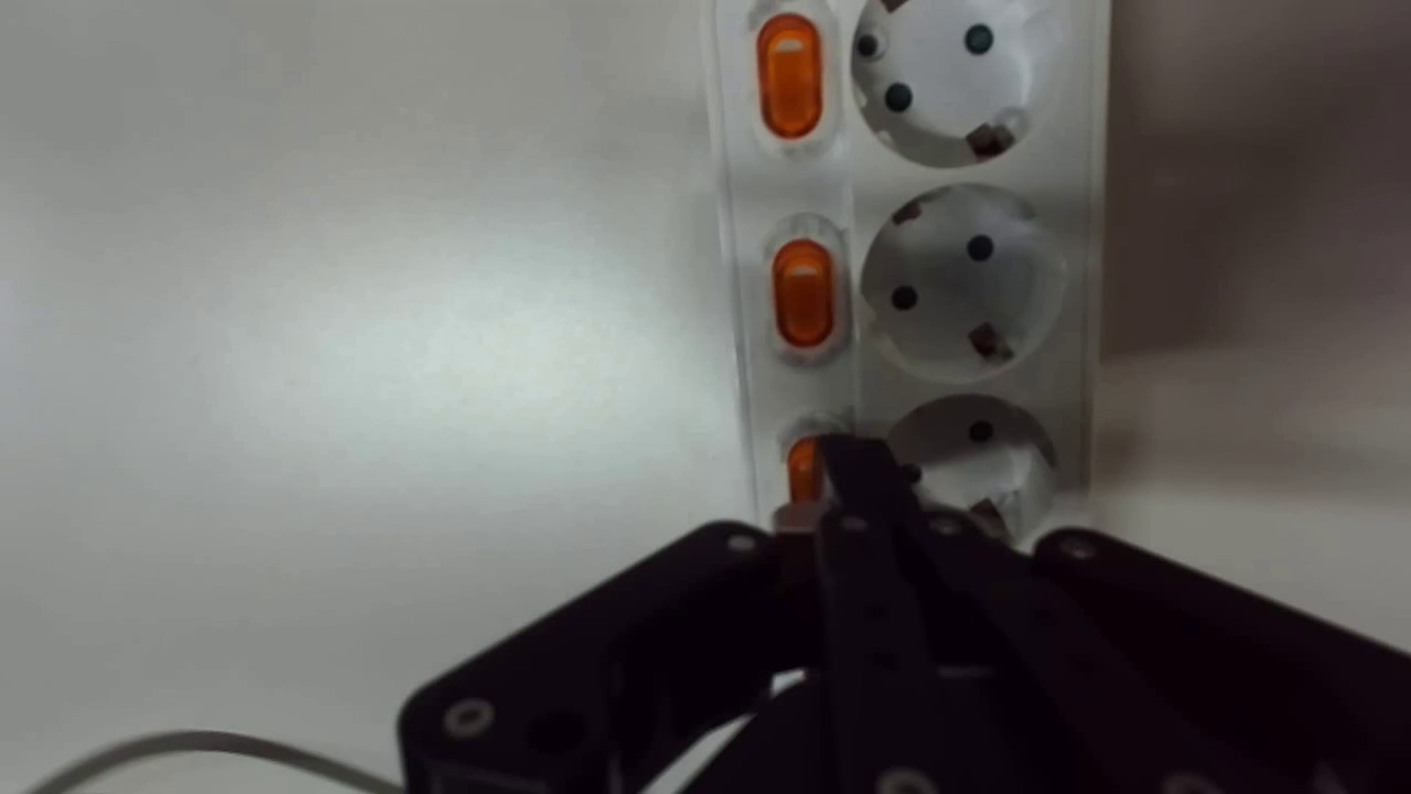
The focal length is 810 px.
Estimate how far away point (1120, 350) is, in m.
0.21
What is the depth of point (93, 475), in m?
0.24
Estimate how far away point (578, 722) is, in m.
0.09
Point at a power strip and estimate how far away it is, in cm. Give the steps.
Location: (908, 111)
Edges: (730, 270), (1099, 270)
Size in pixels = 1099 - 730 = 369 px
Physical size ≈ 7.5 cm
Depth = focal length * physical size / size in pixels = 810 * 7.5 / 369 = 16.5 cm
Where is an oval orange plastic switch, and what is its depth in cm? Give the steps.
Location: (790, 45)
Edges: (758, 76), (822, 76)
Size in pixels = 822 - 758 = 64 px
Physical size ≈ 1.2 cm
Depth = focal length * physical size / size in pixels = 810 * 1.2 / 64 = 15.2 cm
